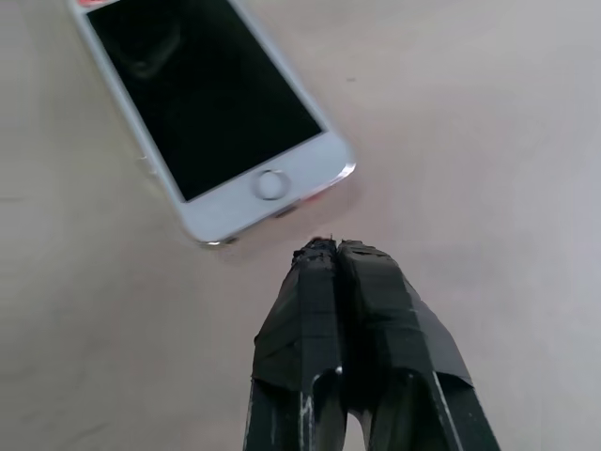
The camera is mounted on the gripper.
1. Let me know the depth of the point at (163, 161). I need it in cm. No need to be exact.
13 cm.
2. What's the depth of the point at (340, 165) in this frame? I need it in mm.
136 mm.
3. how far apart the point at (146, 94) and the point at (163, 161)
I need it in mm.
29 mm.
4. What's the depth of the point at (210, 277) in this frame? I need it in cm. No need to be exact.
13 cm.
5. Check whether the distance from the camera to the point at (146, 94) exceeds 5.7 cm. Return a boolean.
True
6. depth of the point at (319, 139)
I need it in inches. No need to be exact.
5 in.
